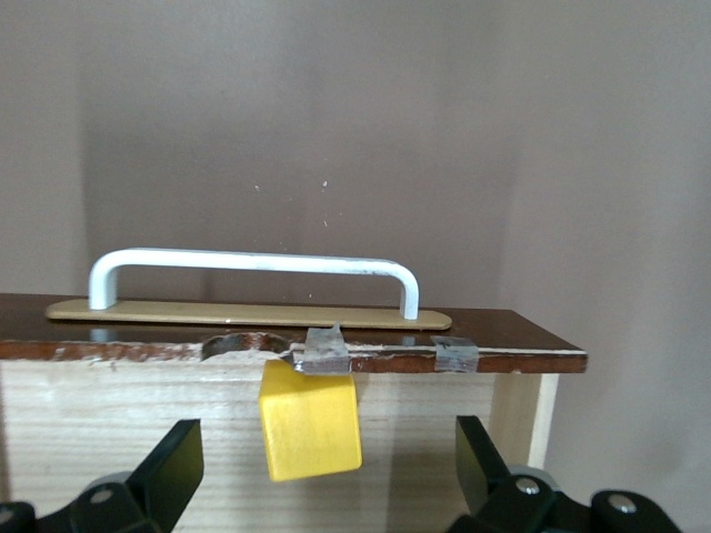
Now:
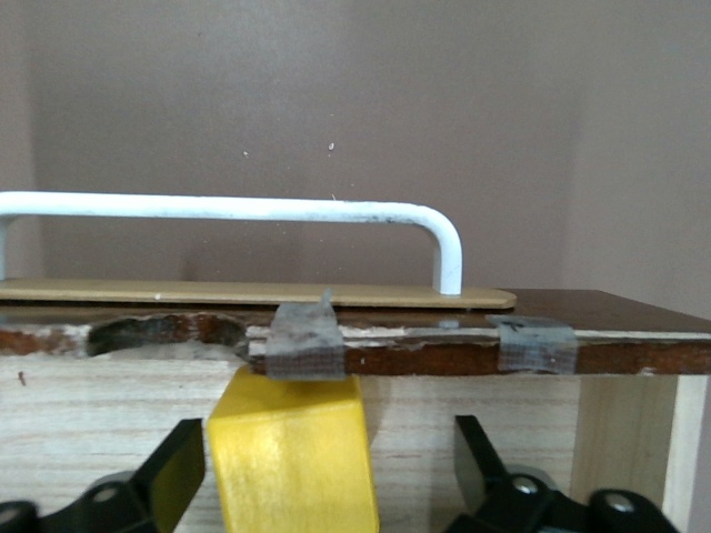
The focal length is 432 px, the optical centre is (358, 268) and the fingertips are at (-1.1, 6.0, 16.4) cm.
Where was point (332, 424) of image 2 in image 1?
[336, 400]
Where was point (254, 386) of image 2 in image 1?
[284, 374]
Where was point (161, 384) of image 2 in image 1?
[211, 371]
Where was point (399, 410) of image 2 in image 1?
[374, 389]
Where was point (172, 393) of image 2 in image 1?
[219, 377]
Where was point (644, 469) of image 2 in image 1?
[523, 425]
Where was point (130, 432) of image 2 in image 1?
[188, 403]
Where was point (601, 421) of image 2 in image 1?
[505, 397]
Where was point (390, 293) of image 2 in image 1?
[373, 318]
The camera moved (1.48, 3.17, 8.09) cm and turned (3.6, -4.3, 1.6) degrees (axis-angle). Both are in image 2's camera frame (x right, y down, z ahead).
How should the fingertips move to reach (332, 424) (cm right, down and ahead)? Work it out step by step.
Same point in image 1: (336, 400)
Lens distortion: small
Corrected for the turn = (336, 400) rotated by (-3.6, 4.3, -1.6) degrees = (372, 430)
Parallax in x = 372 - 332 = 40 px
Pixels from centre = 372 - 358 = 14 px
Depth = (focal length × move right - pixels from centre × move ahead) / parallax = (432 × 1.48 - 14 × 8.09) / 40 = (639.36 - 113.26) / 40 = 526.1 / 40 = 13.2 cm
Right of the camera = (x - centre x) × depth / focal length = (332 - 358) × 13.2 / 432 = -0.8 cm
Down from the camera = (y - centre y) × depth / focal length = (424 - 268) × 13.2 / 432 = 4.8 cm
Offset = (right, down, depth) - fingertips = (-0.8, 4.8, 13.2) - (-1.1, 6.0, 16.4) = (0.3, -1.2, -3.2) cm
Is that point where the fingertips would close? maybe
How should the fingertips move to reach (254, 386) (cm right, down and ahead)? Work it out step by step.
Same point in image 1: (284, 374)
Lens distortion: small
Corrected for the turn = (284, 374) rotated by (-3.6, 4.3, -1.6) degrees = (319, 404)
Parallax in x = 319 - 254 = 65 px
Pixels from centre = 319 - 358 = -39 px
Depth = (focal length × move right - pixels from centre × move ahead) / parallax = (432 × 1.48 - (-39) × 8.09) / 65 = (639.36 - (-315.51)) / 65 = 954.87 / 65 = 14.7 cm
Right of the camera = (x - centre x) × depth / focal length = (254 - 358) × 14.7 / 432 = -3.5 cm
Down from the camera = (y - centre y) × depth / focal length = (386 - 268) × 14.7 / 432 = 4.0 cm
Offset = (right, down, depth) - fingertips = (-3.5, 4.0, 14.7) - (-1.1, 6.0, 16.4) = (-2.4, -2.0, -1.7) cm
Is that point where the fingertips would close? no
